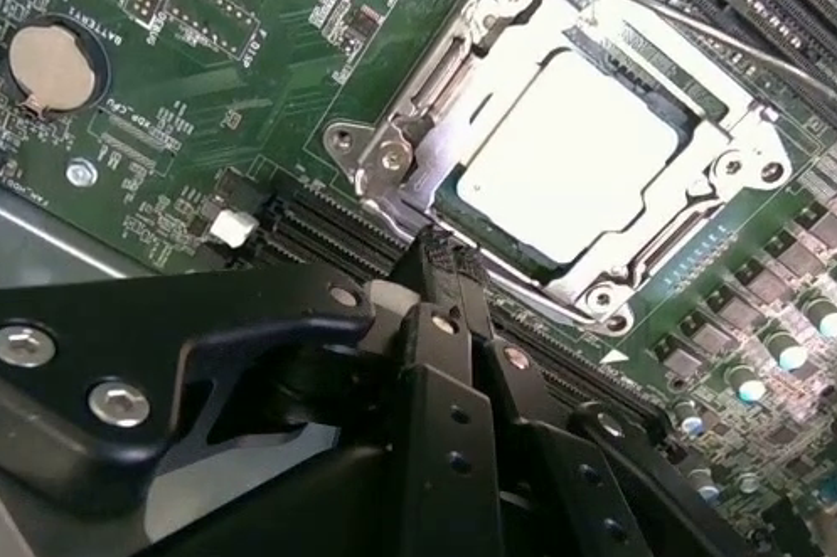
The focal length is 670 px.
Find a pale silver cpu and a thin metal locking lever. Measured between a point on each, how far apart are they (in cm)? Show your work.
Pale silver cpu: pixel (573, 140), depth ≈ 15.8 cm
Thin metal locking lever: pixel (800, 73), depth ≈ 15.5 cm
Offset across the image ≈ 5.5 cm
Depth offset = 15.8 − 15.5 = 0.3 cm
Straight-line distance = √(offset across the image² + depth offset²) = √(5.5² + 0.3²) = 5.5 cm
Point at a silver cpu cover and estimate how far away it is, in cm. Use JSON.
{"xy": [733, 165], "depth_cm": 16.4}
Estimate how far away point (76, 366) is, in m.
0.072
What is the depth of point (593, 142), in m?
0.158
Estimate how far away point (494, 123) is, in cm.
15.8
